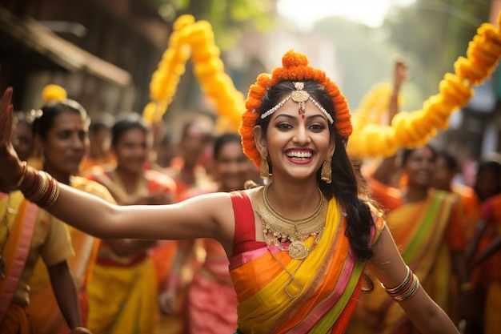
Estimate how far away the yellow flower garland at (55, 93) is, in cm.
765.4
